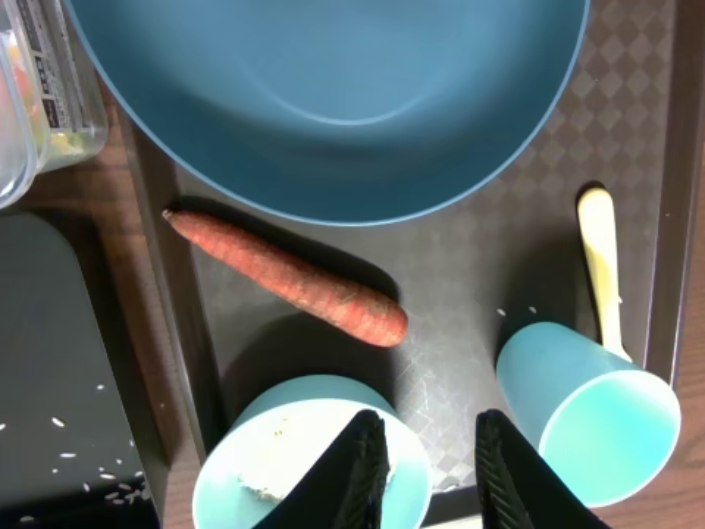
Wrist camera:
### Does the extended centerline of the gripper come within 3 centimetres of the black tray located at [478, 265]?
No.

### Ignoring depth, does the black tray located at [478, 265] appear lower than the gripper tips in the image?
No.

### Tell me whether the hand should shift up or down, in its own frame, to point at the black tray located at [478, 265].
Down.

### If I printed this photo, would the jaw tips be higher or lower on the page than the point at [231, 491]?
Higher.

